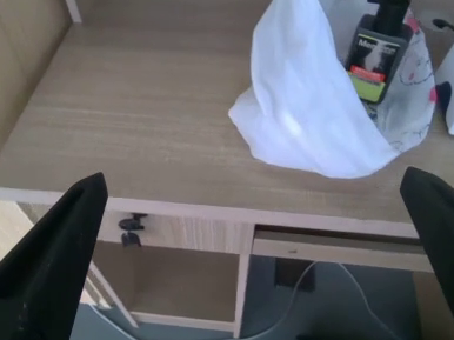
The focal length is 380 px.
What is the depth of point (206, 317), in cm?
91.0
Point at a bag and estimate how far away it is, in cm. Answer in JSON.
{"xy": [308, 127], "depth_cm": 39.4}
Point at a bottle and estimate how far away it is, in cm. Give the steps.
Position in the image: (382, 38)
Endpoints: (354, 36), (403, 54)
Apparent size = sqrt((403 - 354)^2 + (54 - 36)^2) = 52 px
Actual size ≈ 5.8 cm
Depth = focal length * actual size / apparent size = 380 * 5.8 / 52 = 42.4 cm
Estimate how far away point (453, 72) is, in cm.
46.2
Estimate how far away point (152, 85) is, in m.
0.523
